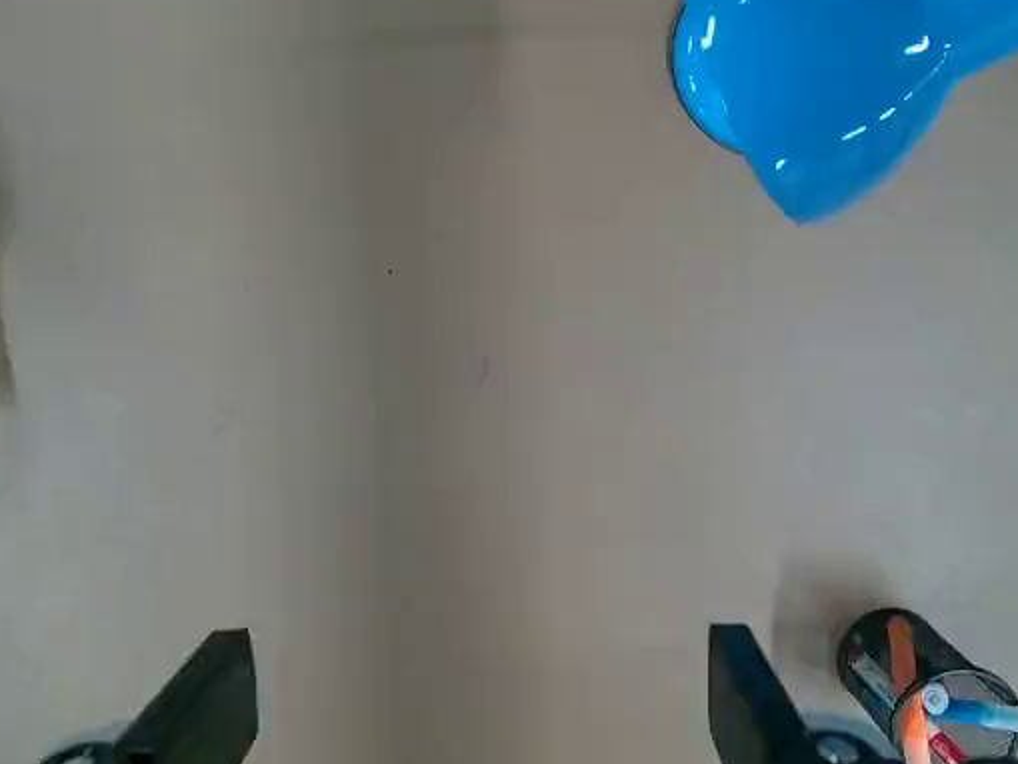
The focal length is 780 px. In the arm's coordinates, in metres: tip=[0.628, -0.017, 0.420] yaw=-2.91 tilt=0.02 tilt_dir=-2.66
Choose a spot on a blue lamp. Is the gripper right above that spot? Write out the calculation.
Blue lamp: at (829, 31)
Where the gripper would land: (509, 372)
Error right in the picture ≈ 0.103 m
Error up in the picture ≈ 0.143 m
Picture right, in the arm's axes = (cos(yaw), sin(yaw)) = (cos(-2.91), sin(-2.91)) = (-0.973, -0.230)
Picture up, in the arm's axes = (-sin(yaw), cos(yaw)) = (0.230, -0.973)
Move = error right · picture right + error up · picture up = 0.103 · (-0.973, -0.230) + 0.143 · (0.230, -0.973) = (-0.067, -0.163) m
Target = tip + move = (0.628, -0.017) + (-0.067, -0.163) = (0.561, -0.180) m
Distance to move = √((-0.067)² + (-0.163)²) = 0.176 m
Lined up (within 0.02 m)? 0.176 ≥ 0.02, so no
